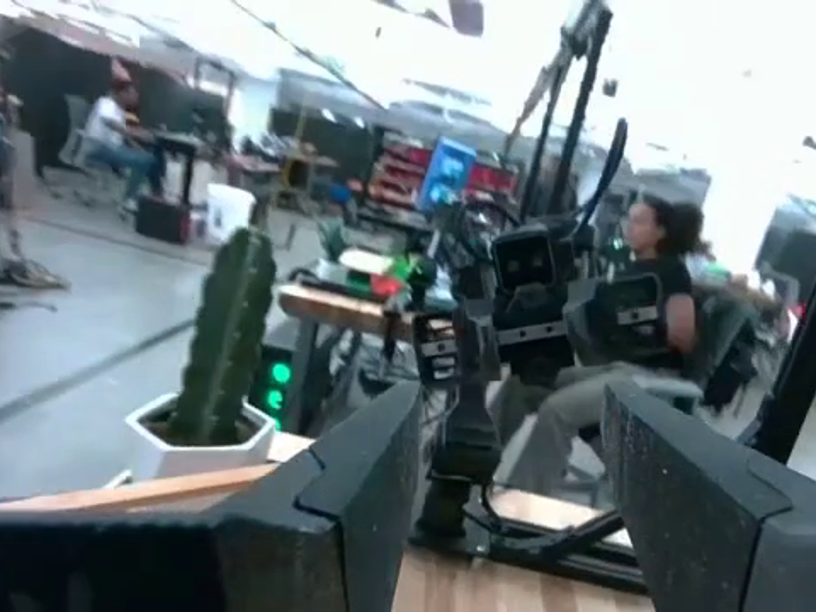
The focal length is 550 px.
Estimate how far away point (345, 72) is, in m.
4.957
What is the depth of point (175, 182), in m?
5.185
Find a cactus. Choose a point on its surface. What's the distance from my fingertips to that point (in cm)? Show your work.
Where the fingertips would meet: pixel (520, 406), depth ≈ 11.0 cm
Cactus: pixel (237, 289), depth ≈ 55.4 cm
Forward = object depth − fingertip depth = 55.4 − 11.0 = 44.4 cm
Right of the fingertips ≈ -24.4 cm
Down from the fingertips ≈ -4.0 cm
Distance = √(forward² + right² + down²) = √(44.4² + (-24.4)² + (-4.0)²) = 50.8 cm
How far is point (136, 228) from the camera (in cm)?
524.3
